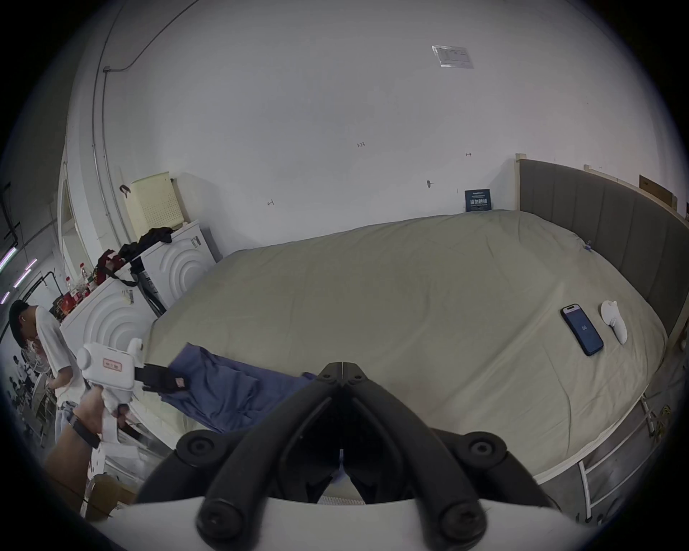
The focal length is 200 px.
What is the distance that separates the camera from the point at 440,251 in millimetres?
678

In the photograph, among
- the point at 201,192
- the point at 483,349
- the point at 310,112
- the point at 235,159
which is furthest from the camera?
the point at 201,192

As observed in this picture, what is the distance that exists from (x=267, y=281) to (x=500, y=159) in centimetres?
144.0

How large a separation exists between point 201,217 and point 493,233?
1.908 meters

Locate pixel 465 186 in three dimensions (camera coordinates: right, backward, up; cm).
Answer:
(71.1, -98.6, 52.5)

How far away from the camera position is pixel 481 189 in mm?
974

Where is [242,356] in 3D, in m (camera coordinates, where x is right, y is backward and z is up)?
(-0.266, -0.464, -0.209)

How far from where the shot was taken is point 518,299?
0.386 m

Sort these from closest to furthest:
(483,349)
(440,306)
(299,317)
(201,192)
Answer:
(483,349), (440,306), (299,317), (201,192)

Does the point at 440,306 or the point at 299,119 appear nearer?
the point at 440,306

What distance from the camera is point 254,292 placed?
2.424 ft

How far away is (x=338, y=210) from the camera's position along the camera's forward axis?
1.185 metres

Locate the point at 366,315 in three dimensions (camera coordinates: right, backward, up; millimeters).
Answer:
(54, -502, -98)

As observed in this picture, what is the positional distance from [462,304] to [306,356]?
38.8cm

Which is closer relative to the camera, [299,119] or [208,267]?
[299,119]

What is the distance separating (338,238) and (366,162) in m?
0.466

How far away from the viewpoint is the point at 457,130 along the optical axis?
828 millimetres

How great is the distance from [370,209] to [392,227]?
0.230 meters

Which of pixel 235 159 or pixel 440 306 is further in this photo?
pixel 235 159

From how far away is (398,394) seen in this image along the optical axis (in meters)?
0.308

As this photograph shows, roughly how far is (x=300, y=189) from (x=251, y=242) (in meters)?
0.561

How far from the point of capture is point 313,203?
1.184m

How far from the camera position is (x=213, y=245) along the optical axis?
1455mm
